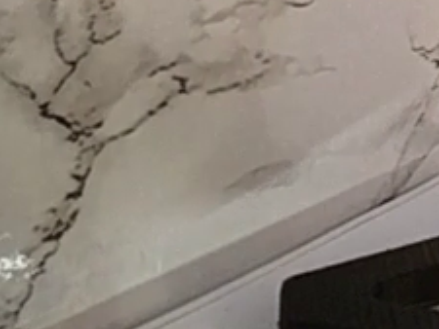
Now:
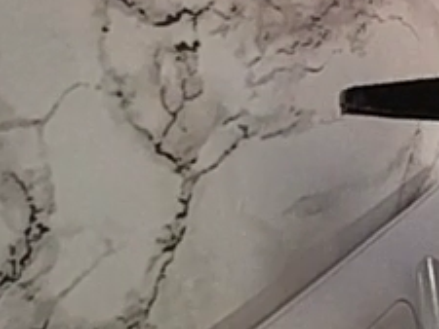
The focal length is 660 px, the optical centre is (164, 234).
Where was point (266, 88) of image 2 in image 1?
[222, 27]
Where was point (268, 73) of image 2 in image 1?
[228, 6]
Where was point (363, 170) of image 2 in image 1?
[353, 133]
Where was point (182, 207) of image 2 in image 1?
[75, 185]
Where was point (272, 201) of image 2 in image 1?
[213, 174]
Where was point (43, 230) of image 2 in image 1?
out of view
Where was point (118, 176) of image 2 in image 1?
out of view
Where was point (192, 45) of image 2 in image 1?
out of view
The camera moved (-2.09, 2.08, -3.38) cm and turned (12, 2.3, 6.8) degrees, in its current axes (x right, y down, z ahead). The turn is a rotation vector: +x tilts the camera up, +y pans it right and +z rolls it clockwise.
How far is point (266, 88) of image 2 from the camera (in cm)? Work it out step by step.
Match in image 1: (222, 27)
Lens distortion: too large to triangulate
Depth ≈ 14.8 cm
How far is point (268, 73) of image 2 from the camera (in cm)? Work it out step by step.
Match in image 1: (228, 6)
Lens distortion: too large to triangulate
Depth ≈ 14.8 cm
